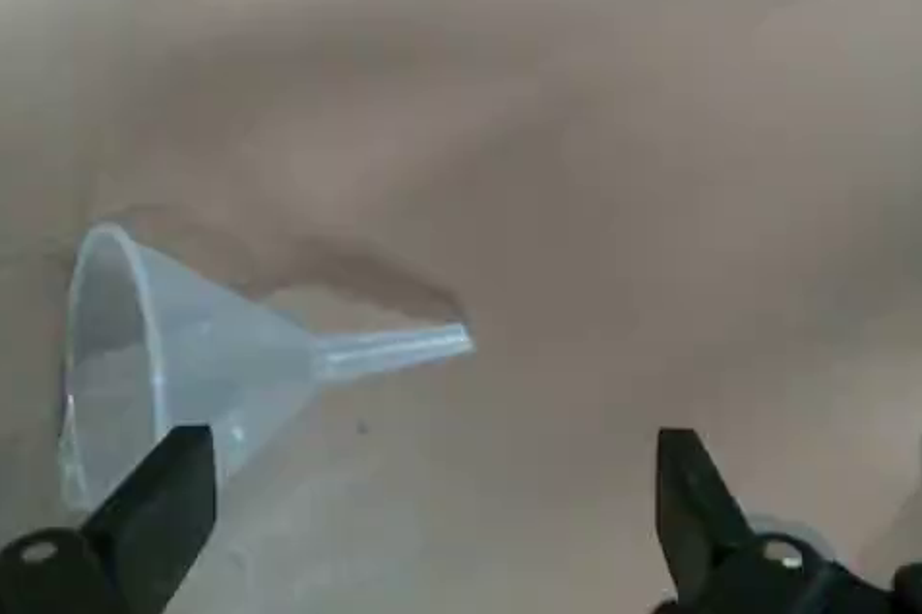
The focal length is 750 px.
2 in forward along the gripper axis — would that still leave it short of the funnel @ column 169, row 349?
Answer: yes
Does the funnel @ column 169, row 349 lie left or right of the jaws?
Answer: left
